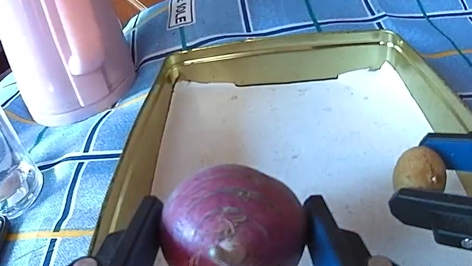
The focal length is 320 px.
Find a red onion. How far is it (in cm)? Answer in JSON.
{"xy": [234, 226], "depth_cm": 8.9}
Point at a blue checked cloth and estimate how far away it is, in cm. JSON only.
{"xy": [451, 13], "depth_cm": 33.9}
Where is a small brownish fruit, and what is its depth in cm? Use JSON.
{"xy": [419, 168], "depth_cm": 11.5}
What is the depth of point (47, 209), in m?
0.208
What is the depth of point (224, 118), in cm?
24.8
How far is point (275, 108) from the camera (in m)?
0.253
